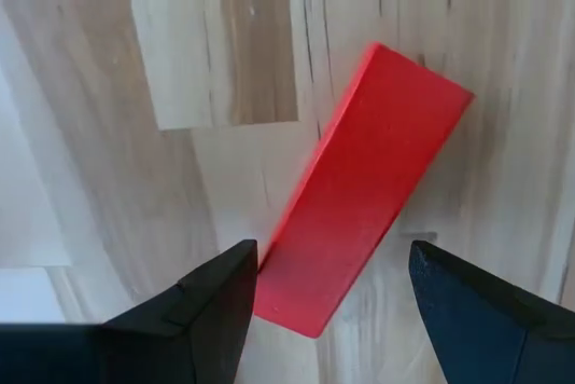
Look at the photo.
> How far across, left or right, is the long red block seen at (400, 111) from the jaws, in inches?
right by 0.5 inches
